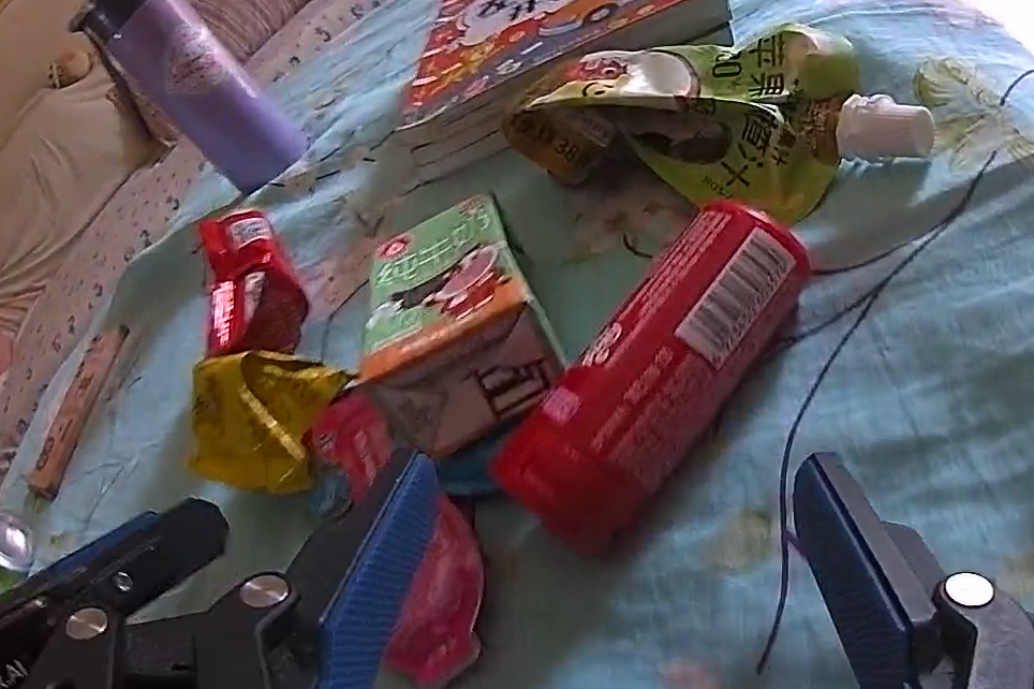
Prompt: Depth to the red tube pack at (640, 395), please. (in mm) Number only.
Response: 143

Prompt: what length is the red tube pack at (640, 395)
(in mm) Number only.
Response: 88

Prompt: Edge to edge, how wide is the red tube pack at (640, 395)? (in mm) Number only.
Response: 33

